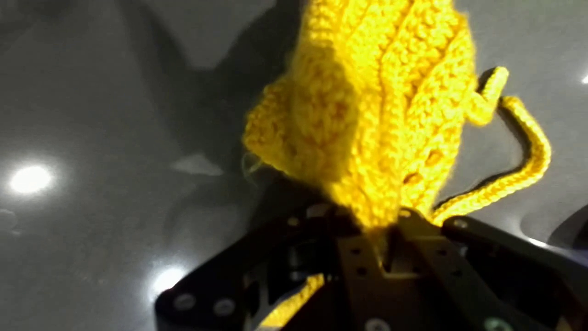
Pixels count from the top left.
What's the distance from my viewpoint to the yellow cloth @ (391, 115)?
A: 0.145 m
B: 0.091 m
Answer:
A
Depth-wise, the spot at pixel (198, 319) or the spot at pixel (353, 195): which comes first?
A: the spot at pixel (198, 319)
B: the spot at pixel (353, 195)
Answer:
A
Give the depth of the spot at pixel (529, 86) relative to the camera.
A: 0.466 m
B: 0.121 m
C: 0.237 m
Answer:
C
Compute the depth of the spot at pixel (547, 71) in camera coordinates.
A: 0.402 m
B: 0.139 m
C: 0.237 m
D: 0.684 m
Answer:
C
